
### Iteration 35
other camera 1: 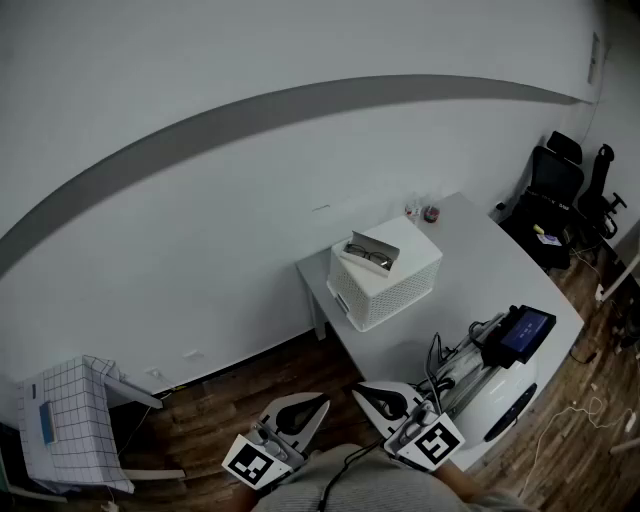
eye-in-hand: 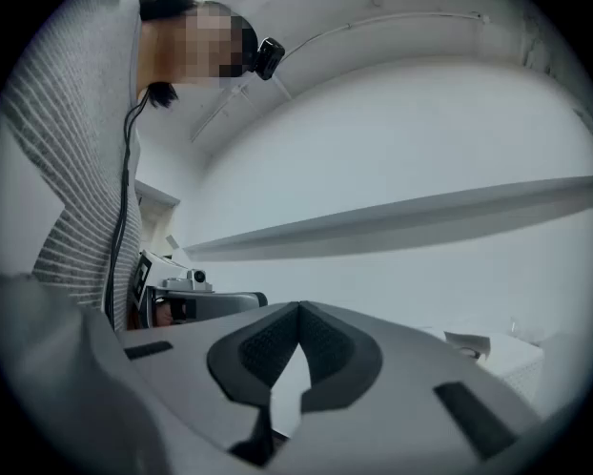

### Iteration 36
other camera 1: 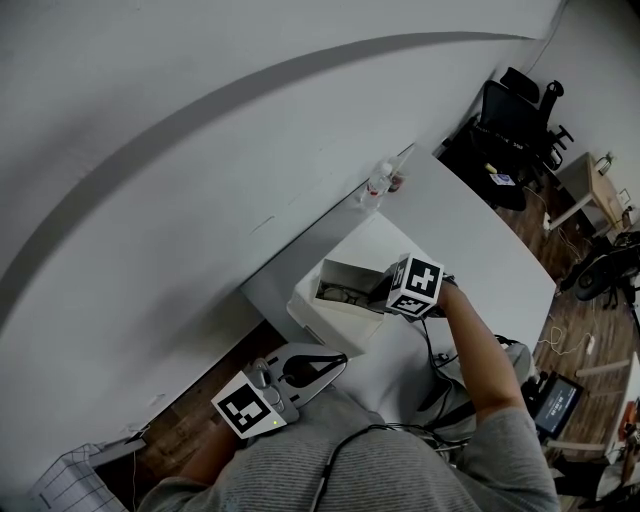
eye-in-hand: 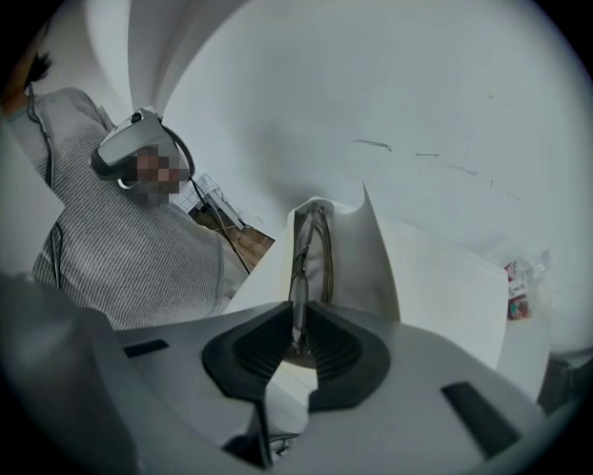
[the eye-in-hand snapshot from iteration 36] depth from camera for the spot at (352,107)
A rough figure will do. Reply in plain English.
23 cm or so.

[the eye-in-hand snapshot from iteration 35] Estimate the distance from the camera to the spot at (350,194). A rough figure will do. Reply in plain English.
Its depth is about 61 cm.

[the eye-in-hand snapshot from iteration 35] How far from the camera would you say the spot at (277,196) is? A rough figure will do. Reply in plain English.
Estimated at 89 cm.

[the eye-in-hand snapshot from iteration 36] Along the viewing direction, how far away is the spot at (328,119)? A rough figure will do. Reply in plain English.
Its depth is about 28 cm.

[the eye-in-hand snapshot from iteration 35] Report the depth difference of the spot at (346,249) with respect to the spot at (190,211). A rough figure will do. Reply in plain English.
Looks like -134 cm.

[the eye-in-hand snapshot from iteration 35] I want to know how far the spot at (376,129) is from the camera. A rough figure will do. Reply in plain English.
The camera is 63 cm from the spot at (376,129).

